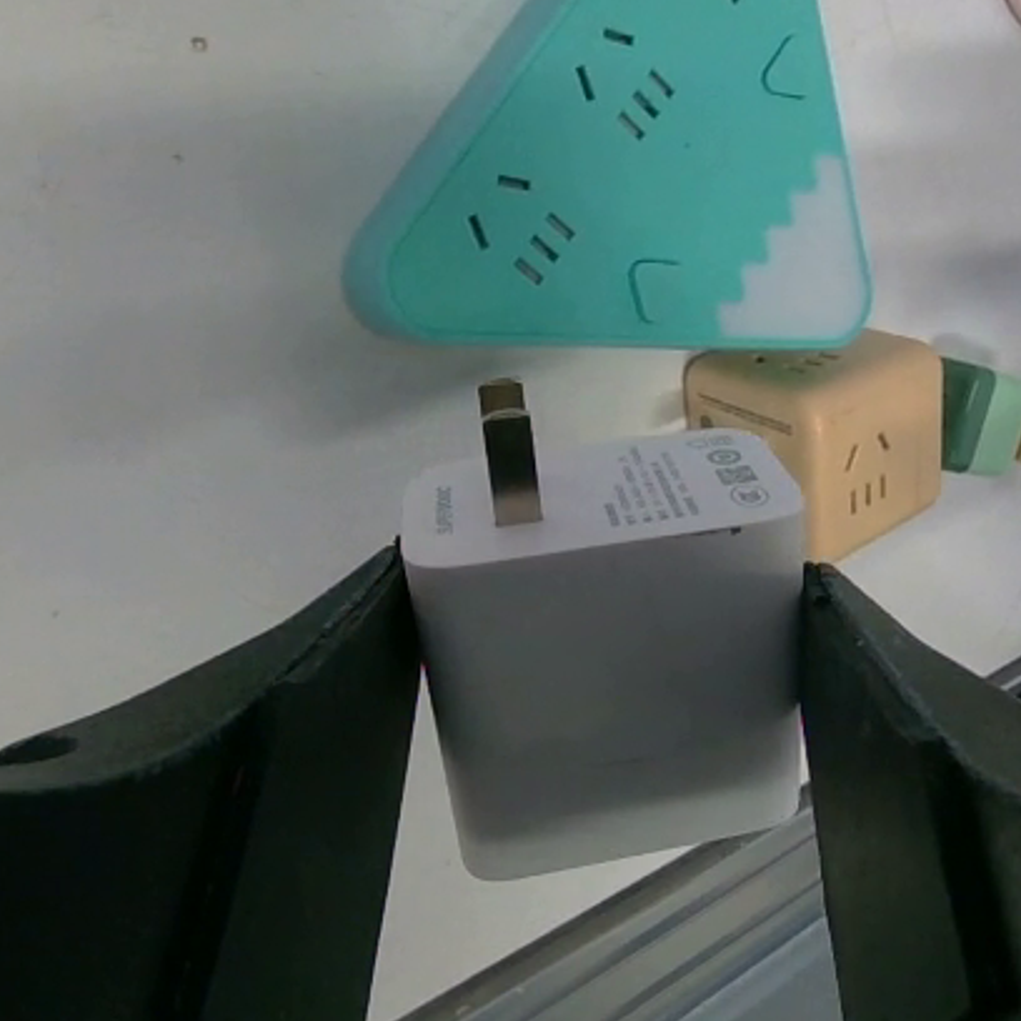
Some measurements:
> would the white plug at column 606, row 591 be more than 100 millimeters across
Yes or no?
No.
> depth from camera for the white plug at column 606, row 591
Roughly 12.7 centimeters.
